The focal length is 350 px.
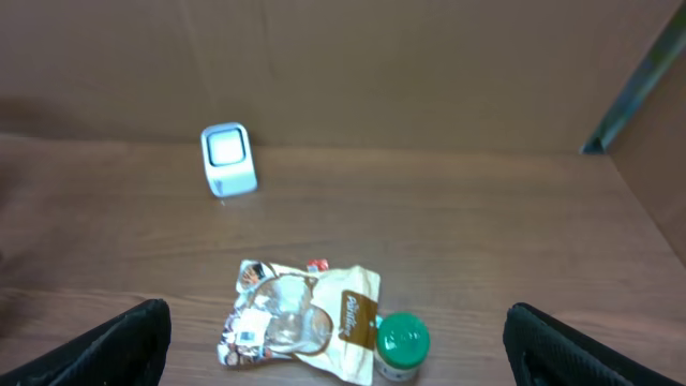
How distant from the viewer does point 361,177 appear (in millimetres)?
726

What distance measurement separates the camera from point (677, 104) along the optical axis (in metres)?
0.602

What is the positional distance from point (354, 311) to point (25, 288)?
55.4 centimetres

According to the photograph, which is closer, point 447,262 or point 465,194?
point 447,262

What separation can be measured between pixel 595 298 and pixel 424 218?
0.959 feet

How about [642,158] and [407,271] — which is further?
[642,158]

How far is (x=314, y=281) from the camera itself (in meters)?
0.517

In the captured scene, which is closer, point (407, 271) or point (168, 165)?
point (407, 271)

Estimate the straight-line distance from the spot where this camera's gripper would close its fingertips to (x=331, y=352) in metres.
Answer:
0.393

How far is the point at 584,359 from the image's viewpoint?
0.215ft

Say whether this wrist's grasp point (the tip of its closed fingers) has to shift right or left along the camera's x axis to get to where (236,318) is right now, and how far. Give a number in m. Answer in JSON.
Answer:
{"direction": "left", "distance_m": 0.146}

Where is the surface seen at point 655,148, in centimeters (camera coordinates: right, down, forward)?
(58.8, -8.0, 64.1)

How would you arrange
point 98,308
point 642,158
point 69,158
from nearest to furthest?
1. point 98,308
2. point 642,158
3. point 69,158

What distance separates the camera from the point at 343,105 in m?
0.712

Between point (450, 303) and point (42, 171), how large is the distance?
2.911 ft

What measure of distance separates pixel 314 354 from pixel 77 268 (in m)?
0.452

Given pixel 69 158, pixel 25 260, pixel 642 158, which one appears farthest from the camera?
pixel 69 158

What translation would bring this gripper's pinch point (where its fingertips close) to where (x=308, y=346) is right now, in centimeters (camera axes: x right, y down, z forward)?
(-4.2, 17.3, 36.9)

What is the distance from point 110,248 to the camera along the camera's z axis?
2.050ft

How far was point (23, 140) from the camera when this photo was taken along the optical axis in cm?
83.2

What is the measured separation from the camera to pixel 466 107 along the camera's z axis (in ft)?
2.261

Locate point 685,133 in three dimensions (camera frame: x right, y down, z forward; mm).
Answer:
(588, -99, 588)

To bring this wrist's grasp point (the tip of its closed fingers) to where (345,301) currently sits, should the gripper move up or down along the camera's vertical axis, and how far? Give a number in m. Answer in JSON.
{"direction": "down", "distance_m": 0.118}

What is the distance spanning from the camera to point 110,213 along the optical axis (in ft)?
2.217

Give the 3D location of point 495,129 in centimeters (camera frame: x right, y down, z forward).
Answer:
(32.4, -13.0, 72.1)

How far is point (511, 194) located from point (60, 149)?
1010 millimetres

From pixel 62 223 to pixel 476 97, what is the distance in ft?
2.740
